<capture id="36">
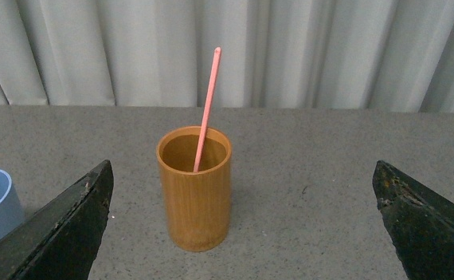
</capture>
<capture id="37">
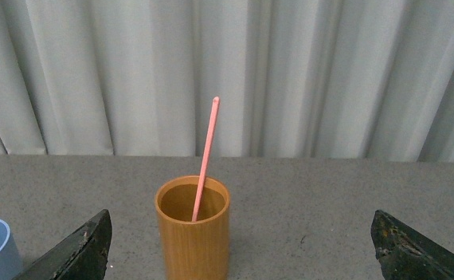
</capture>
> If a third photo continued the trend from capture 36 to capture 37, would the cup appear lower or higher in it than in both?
lower
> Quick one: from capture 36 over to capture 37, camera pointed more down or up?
up
